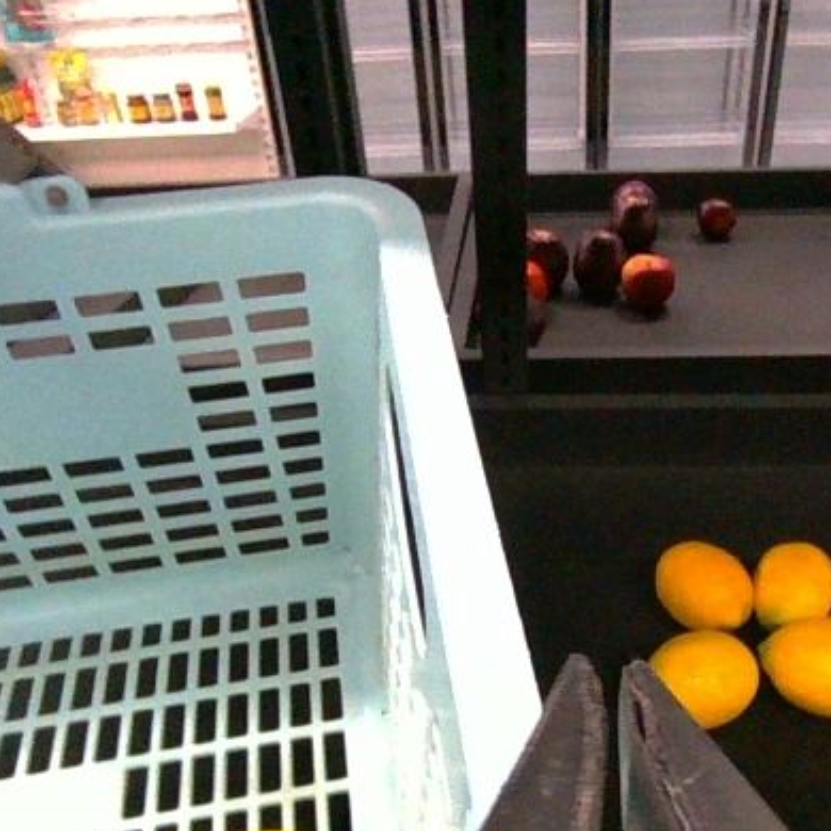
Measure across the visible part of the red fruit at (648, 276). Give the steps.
Actual size ≈ 7.7 cm
Edges: (648, 254), (648, 310)
Size in pixels = 310 - 254 = 56 px
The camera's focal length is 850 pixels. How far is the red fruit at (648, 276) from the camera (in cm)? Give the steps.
Distance = focal length · actual size / size in pixels = 850 · 7.7 / 56 = 116.9 cm
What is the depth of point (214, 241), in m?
0.306
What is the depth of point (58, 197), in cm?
29.3
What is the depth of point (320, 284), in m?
0.321
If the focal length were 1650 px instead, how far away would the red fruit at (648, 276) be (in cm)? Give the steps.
Distance = focal length · actual size / size in pixels = 1650 · 7.7 / 56 = 226.9 cm
